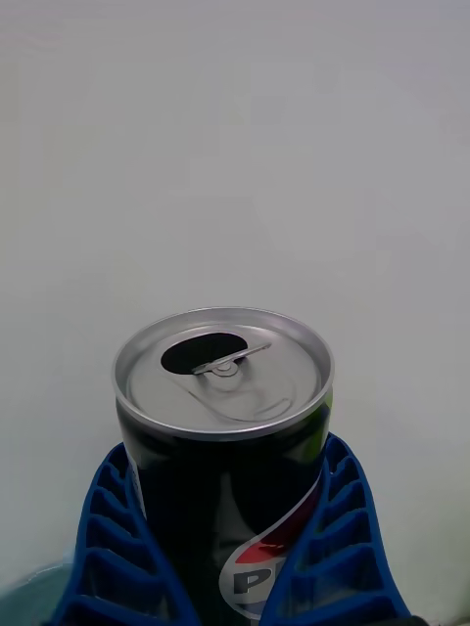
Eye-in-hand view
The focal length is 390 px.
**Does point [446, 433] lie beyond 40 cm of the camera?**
no

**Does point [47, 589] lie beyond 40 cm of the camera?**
no

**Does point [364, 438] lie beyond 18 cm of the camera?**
yes

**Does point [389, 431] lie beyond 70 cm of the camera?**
no

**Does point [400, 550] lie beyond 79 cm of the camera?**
no

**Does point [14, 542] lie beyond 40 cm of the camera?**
no

